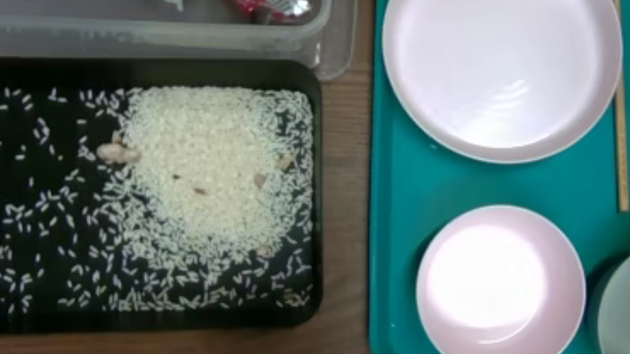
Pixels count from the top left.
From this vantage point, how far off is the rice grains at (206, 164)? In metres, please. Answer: About 0.431 metres from the camera.
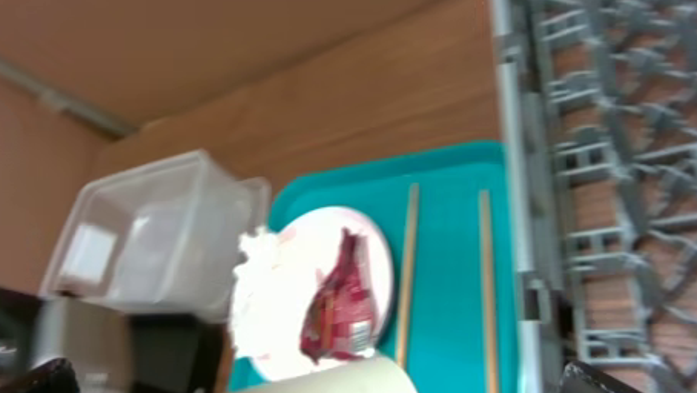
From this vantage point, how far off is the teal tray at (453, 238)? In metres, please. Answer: About 0.447 metres from the camera.
